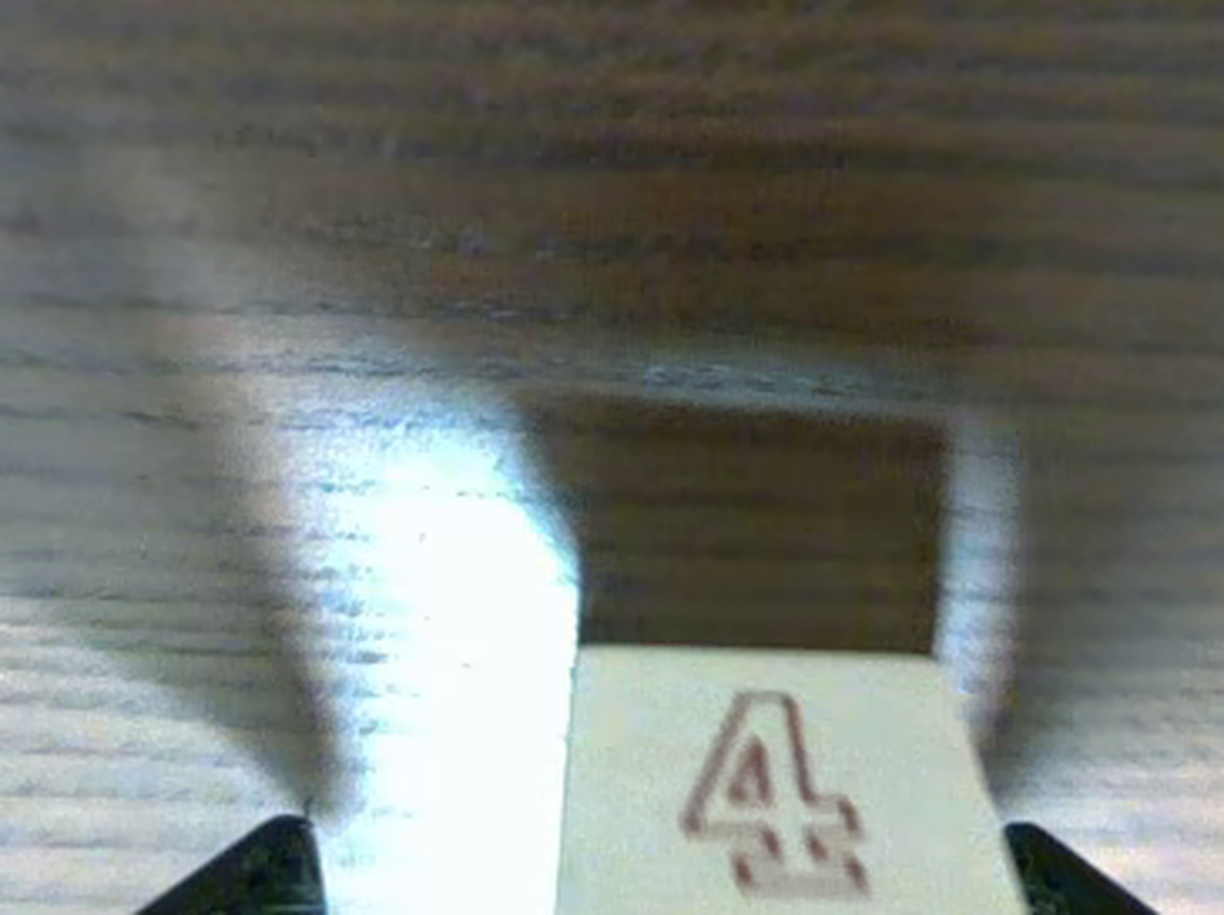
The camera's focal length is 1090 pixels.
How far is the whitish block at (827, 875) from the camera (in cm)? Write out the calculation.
Actual size ≈ 2.9 cm
Edge pixels: (563, 867), (1015, 881)
Size in pixels = √((1015 − 563)² + (881 − 867)²) = 452 px
Distance = focal length × actual size ÷ size in pixels = 1090 × 2.9 ÷ 452 = 7.0 cm
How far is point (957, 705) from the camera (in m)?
0.08
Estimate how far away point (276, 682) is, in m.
0.09
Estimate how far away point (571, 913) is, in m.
0.07
